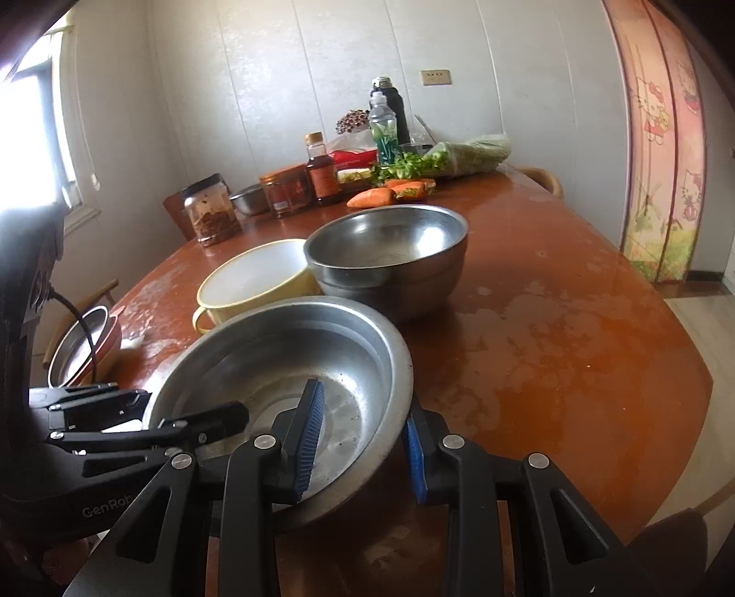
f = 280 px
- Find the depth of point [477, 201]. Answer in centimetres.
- 40.5 cm
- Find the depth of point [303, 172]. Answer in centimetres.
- 50.6 cm
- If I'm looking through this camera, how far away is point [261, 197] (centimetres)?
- 59.8 cm
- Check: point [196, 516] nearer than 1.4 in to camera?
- nope
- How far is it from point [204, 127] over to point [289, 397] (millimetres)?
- 1589 mm
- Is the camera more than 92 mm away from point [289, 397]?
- yep
